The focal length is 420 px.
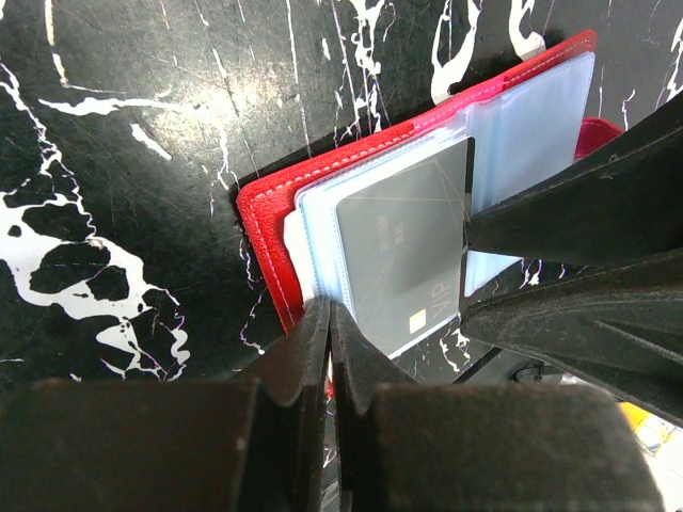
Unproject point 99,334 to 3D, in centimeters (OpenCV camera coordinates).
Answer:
(-6.2, 2.0, 11.1)

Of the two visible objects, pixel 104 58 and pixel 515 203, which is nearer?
pixel 104 58

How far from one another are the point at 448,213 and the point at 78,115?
11.8cm

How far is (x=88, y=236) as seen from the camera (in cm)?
9.8

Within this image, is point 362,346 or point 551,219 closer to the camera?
point 362,346

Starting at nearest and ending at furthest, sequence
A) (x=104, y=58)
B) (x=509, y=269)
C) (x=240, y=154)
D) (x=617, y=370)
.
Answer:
1. (x=104, y=58)
2. (x=240, y=154)
3. (x=617, y=370)
4. (x=509, y=269)

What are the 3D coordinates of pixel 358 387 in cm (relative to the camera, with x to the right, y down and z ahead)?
(0.4, 2.2, 7.3)

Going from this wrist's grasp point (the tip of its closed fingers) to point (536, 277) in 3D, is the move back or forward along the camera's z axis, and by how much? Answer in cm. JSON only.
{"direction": "forward", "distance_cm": 10.7}

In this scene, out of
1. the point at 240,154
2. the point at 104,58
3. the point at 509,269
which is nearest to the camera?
the point at 104,58

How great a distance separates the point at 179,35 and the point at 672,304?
0.14 m

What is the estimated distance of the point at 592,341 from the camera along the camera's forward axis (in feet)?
0.43

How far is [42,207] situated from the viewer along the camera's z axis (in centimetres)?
9.0

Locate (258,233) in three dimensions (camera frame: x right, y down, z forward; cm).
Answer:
(-2.1, -0.8, 12.0)

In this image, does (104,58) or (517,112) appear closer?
(104,58)

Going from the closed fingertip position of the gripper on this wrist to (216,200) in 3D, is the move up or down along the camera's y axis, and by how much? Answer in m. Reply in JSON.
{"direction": "up", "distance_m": 0.034}

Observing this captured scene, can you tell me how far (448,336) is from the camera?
22.4 centimetres

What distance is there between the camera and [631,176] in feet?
0.45

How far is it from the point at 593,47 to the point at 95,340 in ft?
0.72

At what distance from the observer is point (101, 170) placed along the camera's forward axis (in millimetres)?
94

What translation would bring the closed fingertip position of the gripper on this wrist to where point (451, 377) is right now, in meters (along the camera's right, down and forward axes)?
(0.073, 0.052, 0.100)

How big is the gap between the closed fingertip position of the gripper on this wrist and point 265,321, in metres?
0.02

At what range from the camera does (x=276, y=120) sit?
112mm

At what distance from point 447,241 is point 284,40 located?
94 mm

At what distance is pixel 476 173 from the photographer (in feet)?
0.51

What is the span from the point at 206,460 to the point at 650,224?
0.17m

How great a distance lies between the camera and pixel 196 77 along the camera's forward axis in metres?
0.10

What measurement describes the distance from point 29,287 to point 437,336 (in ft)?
0.58
